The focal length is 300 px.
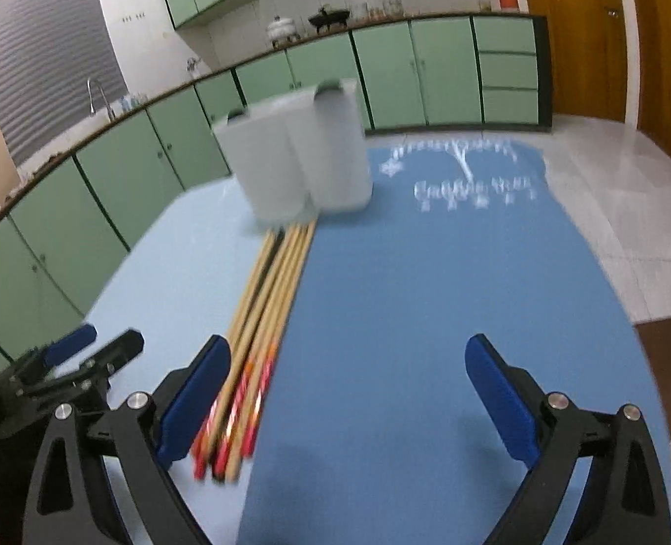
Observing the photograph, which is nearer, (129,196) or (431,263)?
(431,263)

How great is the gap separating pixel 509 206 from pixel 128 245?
161.4cm

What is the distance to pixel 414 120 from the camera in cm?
170.5

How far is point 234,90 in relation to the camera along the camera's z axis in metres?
1.839

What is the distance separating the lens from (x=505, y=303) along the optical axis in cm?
18.1

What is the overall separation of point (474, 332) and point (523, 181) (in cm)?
20.3

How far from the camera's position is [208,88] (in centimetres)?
161.9

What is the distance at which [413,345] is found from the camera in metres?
0.181

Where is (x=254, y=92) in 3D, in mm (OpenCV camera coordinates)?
(-608, -1310, 1871)

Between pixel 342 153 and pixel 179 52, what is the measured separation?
266.0 cm

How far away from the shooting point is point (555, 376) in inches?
5.27

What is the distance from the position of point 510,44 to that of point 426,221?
173.6 cm

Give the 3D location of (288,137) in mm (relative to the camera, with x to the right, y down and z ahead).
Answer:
(-46, -128, 264)

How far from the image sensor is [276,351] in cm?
20.2

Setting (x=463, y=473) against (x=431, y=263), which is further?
(x=431, y=263)

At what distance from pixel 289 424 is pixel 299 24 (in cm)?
266.3

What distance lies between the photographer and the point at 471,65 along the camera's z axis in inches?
51.35

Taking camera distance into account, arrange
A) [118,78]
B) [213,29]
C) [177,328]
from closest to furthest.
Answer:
[177,328]
[118,78]
[213,29]

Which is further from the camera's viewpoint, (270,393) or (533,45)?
(533,45)

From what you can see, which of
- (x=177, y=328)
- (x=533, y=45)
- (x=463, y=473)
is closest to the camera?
(x=463, y=473)

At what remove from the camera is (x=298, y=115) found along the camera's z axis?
0.792ft

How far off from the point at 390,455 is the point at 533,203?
0.253 m

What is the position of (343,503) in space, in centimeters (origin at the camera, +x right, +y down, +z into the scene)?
(0.3, 11.9, 12.1)
